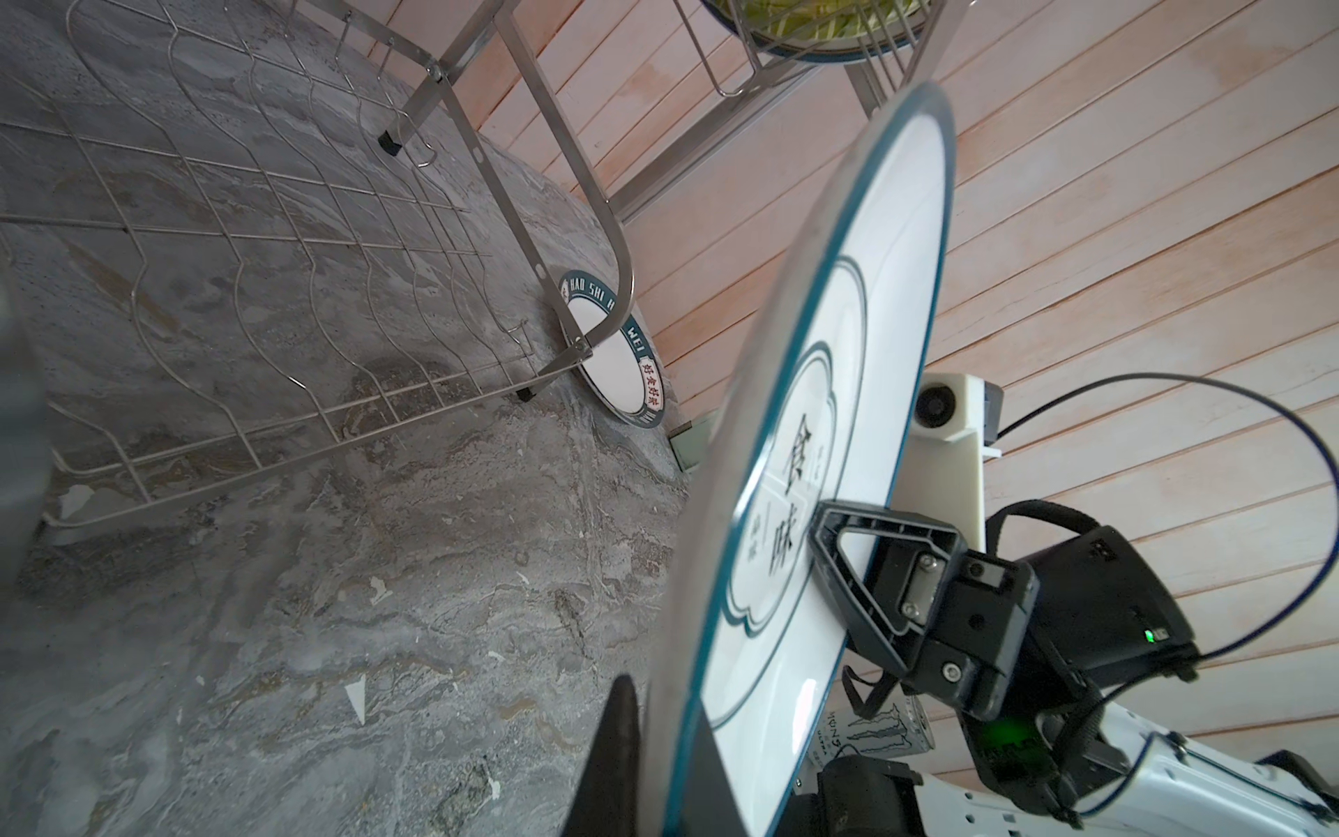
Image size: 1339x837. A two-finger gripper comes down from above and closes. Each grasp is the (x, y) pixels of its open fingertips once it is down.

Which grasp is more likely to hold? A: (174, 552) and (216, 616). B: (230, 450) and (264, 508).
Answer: B

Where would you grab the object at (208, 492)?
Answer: [[217, 460], [246, 512]]

